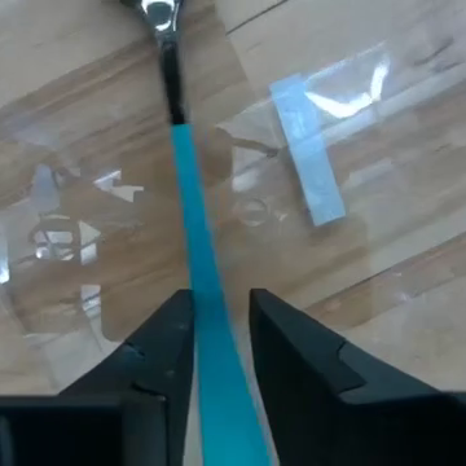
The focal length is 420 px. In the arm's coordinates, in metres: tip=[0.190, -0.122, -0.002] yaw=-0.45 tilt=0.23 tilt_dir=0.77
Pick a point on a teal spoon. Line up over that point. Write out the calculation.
Teal spoon: pixel (197, 233)
Going straight down, the gripper lands at: (222, 304)
Offset right in the image ≈ -0.007 m
Offset up in the image ≈ 0.019 m
Image right, in the arm's axes = (cos(yaw), sin(yaw)) = (cos(-0.45), sin(-0.45)) = (0.900, -0.435)
Image up, in the arm's axes = (-sin(yaw), cos(yaw)) = (0.435, 0.900)
Move = offset right × image right + offset up × image up = -0.007 × (0.900, -0.435) + 0.019 × (0.435, 0.900) = (0.002, 0.020) m
Goal = tip + move = (0.190, -0.122) + (0.002, 0.020) = (0.192, -0.102) m
Length of the move = √(0.002² + 0.020²) = 0.02010 m
Lined up already (within 0.02 m)? 0.02010 ≥ 0.02, so no
